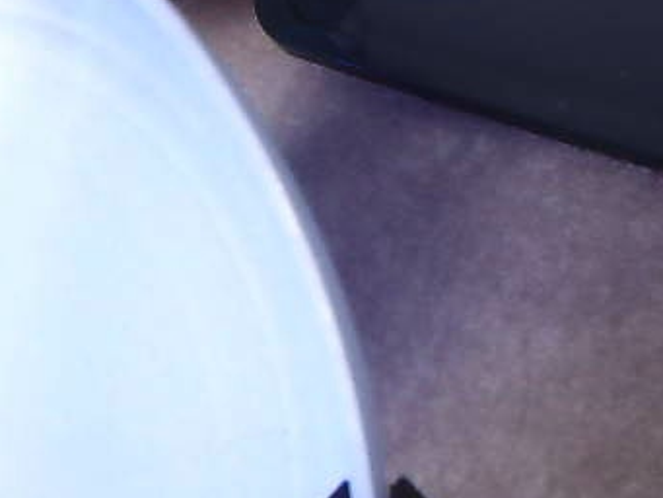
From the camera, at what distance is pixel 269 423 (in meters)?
0.143

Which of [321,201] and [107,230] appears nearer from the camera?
[107,230]

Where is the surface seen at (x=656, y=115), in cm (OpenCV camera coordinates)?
(9.6, -3.9, 25.8)

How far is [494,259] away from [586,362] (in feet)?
0.141

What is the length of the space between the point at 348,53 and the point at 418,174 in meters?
0.052

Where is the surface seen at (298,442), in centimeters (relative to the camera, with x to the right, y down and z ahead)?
(-0.5, 3.1, 13.9)

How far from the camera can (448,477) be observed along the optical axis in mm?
259

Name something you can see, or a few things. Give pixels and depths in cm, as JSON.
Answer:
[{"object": "plate", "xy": [28, 321], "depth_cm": 17.3}]

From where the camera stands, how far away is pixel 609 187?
262 mm

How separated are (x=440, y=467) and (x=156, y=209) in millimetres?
147

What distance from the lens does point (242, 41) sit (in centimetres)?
34.0

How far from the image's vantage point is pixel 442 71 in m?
0.292

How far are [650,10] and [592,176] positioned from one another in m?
0.054

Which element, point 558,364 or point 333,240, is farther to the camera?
point 333,240

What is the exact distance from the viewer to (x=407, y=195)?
11.46 inches

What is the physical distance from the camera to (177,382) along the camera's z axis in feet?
0.503

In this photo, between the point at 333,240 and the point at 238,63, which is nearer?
the point at 333,240

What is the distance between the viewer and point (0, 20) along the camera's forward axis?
0.520ft
